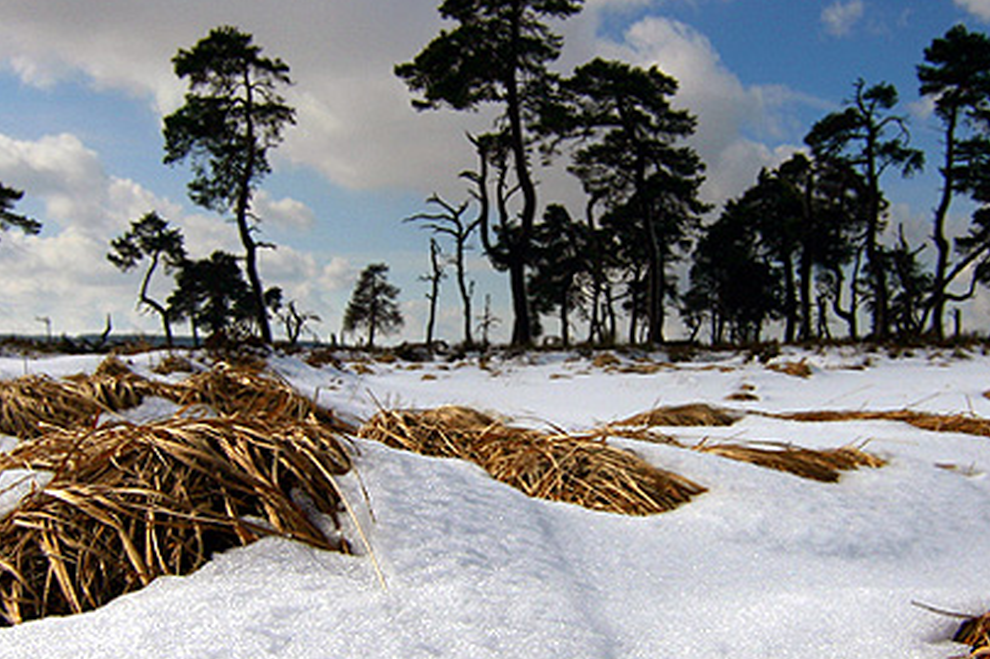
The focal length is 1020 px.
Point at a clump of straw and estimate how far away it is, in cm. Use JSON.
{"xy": [116, 520], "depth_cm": 137.1}
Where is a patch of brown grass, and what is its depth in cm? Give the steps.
Location: (537, 459)
Edges: (373, 417), (694, 496)
Span in pixels = √((694 - 373)² + (496 - 417)²) = 331 px
Actual span ≈ 70.7 cm
Depth = focal length × actual span / span in pixels = 1020 × 70.7 / 331 = 217.9 cm
